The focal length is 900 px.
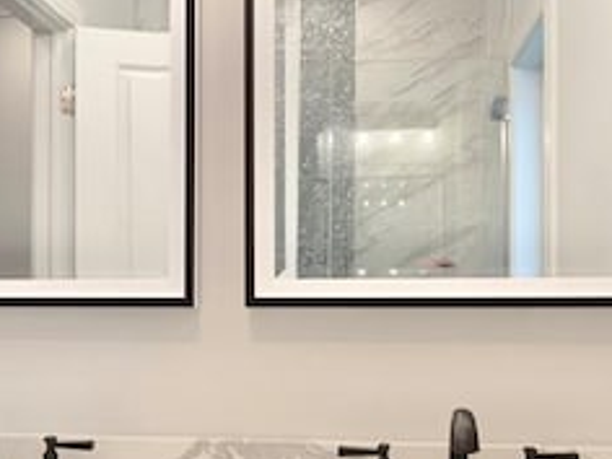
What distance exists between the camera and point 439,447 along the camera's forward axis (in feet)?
4.51

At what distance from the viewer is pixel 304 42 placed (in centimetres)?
146

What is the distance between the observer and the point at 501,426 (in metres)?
1.39

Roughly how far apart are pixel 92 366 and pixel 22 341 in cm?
13

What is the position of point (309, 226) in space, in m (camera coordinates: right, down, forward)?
(0.00, 0.00, 1.43)

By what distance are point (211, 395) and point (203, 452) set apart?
0.09 metres

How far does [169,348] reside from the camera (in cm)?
144

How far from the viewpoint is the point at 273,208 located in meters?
1.44

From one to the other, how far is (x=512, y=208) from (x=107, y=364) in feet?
2.24

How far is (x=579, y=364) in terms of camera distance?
139 cm

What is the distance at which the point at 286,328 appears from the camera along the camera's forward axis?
4.67ft

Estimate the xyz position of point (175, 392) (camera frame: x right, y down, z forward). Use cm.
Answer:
(-21, 27, 143)

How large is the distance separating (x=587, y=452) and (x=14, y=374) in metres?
0.91

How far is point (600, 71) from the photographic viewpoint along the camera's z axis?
4.66 ft

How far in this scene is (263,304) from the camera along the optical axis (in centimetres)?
141

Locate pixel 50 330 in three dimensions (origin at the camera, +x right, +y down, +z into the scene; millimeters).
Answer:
(-422, 167, 1451)

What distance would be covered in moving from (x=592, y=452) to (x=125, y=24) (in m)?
0.99

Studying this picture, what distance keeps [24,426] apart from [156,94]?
0.59 meters
